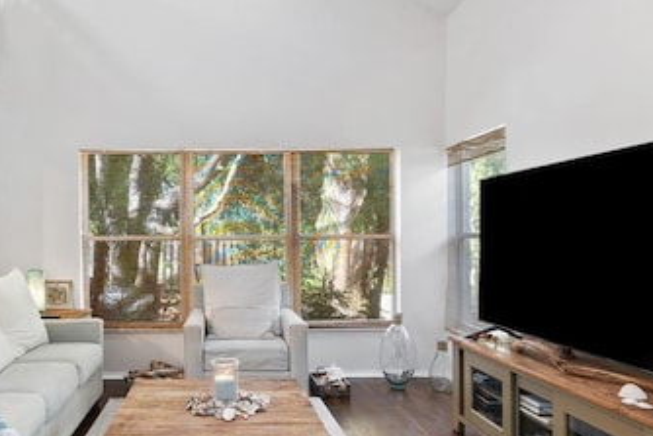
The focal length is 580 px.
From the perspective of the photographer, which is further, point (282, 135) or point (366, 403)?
point (282, 135)

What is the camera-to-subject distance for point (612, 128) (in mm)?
3262

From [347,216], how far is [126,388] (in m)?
2.42

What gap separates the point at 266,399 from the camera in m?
2.73

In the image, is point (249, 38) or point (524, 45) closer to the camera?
point (524, 45)

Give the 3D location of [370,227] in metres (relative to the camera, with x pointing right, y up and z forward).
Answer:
(0.35, -0.09, 5.38)

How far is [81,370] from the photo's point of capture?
10.8 feet

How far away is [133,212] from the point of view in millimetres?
4975

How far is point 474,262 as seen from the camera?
200 inches

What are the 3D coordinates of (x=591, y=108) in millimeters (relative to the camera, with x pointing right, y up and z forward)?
(1351, 569, 3426)

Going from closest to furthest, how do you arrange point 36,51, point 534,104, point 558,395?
point 558,395, point 534,104, point 36,51

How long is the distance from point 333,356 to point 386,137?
197 cm

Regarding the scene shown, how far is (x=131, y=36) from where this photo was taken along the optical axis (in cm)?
489

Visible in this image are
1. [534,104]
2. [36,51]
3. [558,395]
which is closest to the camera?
[558,395]

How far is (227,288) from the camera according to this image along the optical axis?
4.51 m

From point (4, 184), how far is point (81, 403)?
2356 millimetres

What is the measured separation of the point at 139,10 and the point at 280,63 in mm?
1308

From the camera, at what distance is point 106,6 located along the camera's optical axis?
16.0 ft

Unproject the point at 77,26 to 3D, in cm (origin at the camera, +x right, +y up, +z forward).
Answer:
(-217, 167, 482)

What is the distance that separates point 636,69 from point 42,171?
425 centimetres

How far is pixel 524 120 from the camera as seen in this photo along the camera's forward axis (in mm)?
4070

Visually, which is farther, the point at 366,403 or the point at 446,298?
the point at 446,298

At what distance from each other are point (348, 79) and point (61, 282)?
309cm
